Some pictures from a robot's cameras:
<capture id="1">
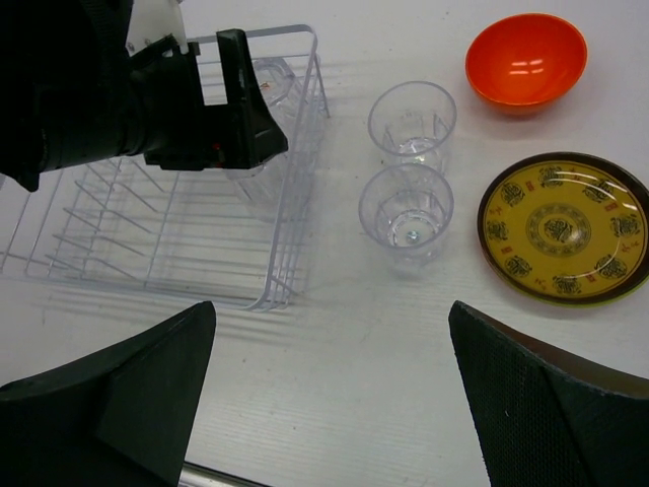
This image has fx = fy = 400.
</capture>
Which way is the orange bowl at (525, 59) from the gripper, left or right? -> Right
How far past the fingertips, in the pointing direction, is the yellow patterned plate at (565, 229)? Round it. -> 17 cm
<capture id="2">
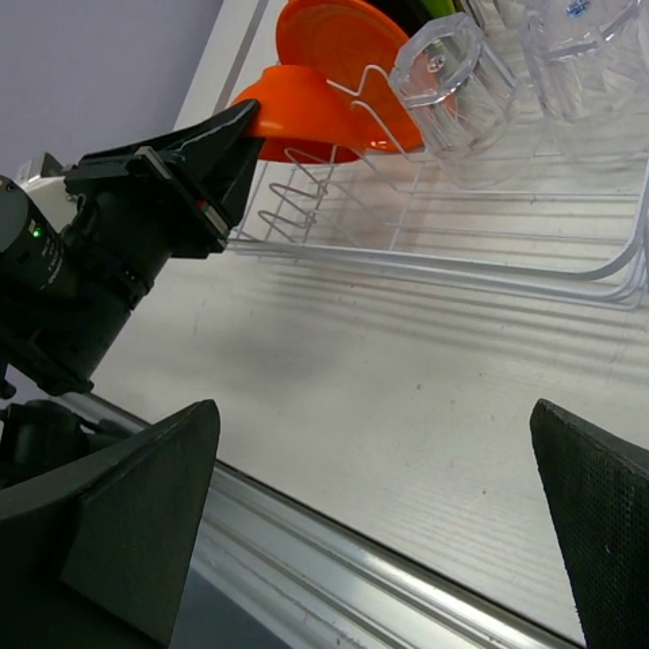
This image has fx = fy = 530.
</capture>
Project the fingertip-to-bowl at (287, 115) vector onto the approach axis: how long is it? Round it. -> 25 cm
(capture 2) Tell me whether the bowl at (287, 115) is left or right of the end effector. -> Left
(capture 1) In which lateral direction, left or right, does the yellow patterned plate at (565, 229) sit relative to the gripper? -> Right
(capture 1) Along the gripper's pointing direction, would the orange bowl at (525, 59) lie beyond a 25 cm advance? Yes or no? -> Yes
